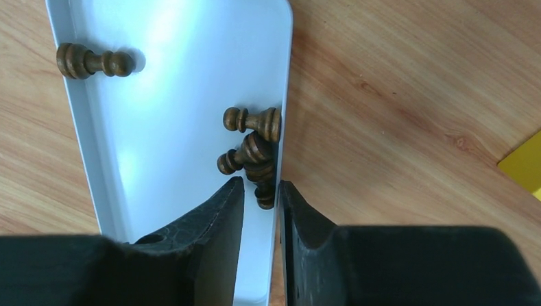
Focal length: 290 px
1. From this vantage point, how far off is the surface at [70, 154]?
That's 163 mm.
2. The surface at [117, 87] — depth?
The camera is 140 mm from the surface at [117, 87].
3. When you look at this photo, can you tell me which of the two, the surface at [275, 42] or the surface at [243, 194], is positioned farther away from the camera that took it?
That's the surface at [243, 194].
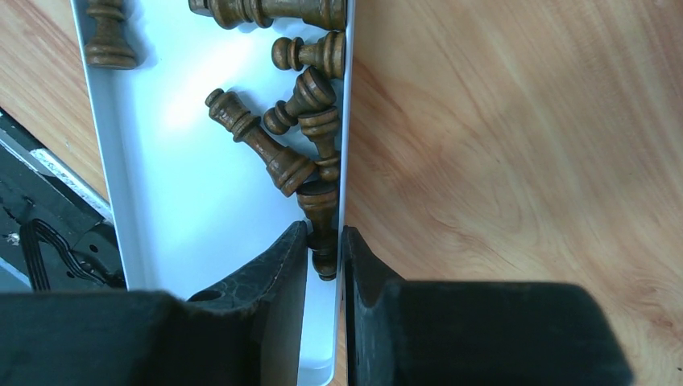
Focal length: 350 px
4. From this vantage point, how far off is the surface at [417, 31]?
That's 127 mm.
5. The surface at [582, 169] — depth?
The camera is 137 mm from the surface at [582, 169].
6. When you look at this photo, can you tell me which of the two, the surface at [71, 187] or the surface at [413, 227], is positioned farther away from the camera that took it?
That's the surface at [71, 187].
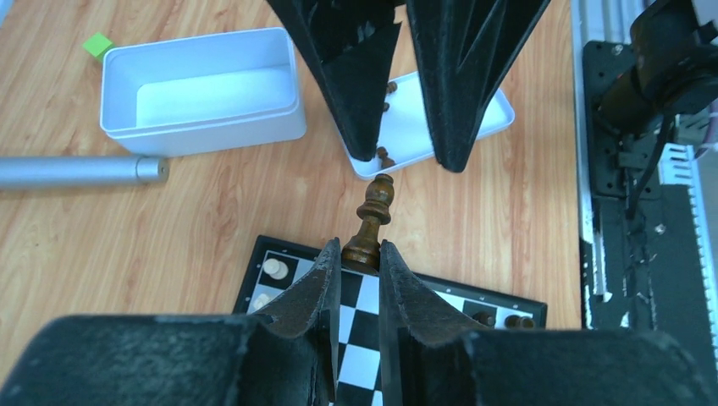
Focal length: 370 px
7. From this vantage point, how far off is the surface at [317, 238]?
That's 373 mm.
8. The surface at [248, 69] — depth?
The camera is 428 mm from the surface at [248, 69].
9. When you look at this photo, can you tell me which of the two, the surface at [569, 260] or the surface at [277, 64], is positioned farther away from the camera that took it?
That's the surface at [277, 64].
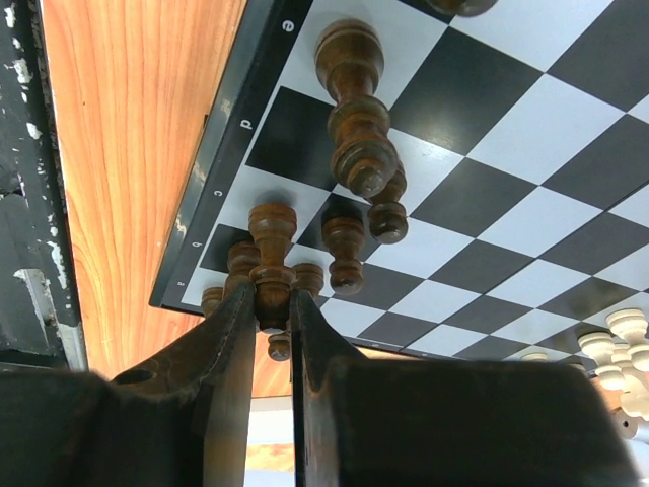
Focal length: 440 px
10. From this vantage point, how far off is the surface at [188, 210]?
That's 157 mm.
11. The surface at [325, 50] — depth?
The camera is 104 mm from the surface at [325, 50].
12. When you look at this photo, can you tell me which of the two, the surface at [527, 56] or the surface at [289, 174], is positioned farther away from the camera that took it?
That's the surface at [289, 174].
